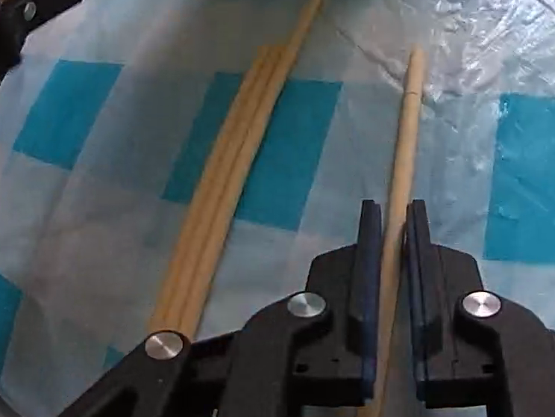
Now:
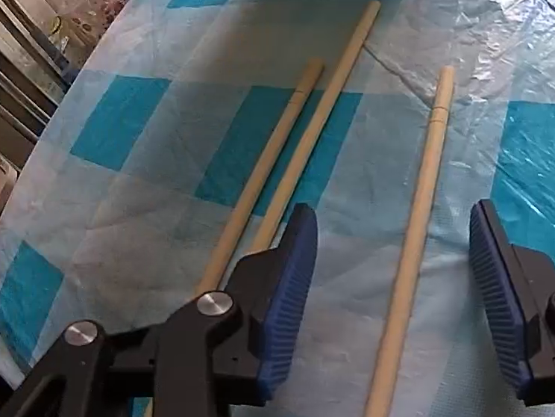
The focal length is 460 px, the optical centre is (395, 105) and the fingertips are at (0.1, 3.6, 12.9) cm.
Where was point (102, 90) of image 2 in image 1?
[44, 76]
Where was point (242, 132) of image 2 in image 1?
[209, 125]
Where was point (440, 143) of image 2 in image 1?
[414, 135]
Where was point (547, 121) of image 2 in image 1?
[541, 115]
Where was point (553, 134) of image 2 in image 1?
[549, 128]
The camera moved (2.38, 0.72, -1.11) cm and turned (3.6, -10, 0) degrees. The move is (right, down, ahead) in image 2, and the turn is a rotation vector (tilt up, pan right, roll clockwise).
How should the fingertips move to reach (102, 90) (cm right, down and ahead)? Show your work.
In image 1: (44, 76)
Lens distortion: too large to triangulate
Estimated depth ≈ 24.8 cm
Right of the camera ≈ -18.5 cm
Down from the camera ≈ -1.0 cm
From the fingertips = (right, down, depth) - fingertips = (-18.5, -1.0, 24.8) - (0.1, 3.6, 12.9) = (-18.6, -4.6, 11.9) cm
If I closed now, would that point be between the fingertips? no
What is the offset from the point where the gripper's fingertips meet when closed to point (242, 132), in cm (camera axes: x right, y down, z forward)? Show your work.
In image 1: (209, 125)
Lens distortion: small
Corrected for the turn = (209, 125) rotated by (-3.6, 10, 0) degrees = (296, 152)
Disparity in x = 296 - 242 = 54 px
Pixels from centre = 296 - 395 = -99 px
Depth = (focal length · move right - pixels from centre · move ahead) / disparity = (460 · 2.38 - (-99) · (-1.11)) / 54 = (1094.8 - 109.89) / 54 = 984.91 / 54 = 18.2 cm
Right of the camera ≈ -6.3 cm
Down from the camera ≈ 1.1 cm
From the fingertips = (right, down, depth) - fingertips = (-6.3, 1.1, 18.2) - (0.1, 3.6, 12.9) = (-6.4, -2.5, 5.3) cm
If I closed now, would that point be between the fingertips? no
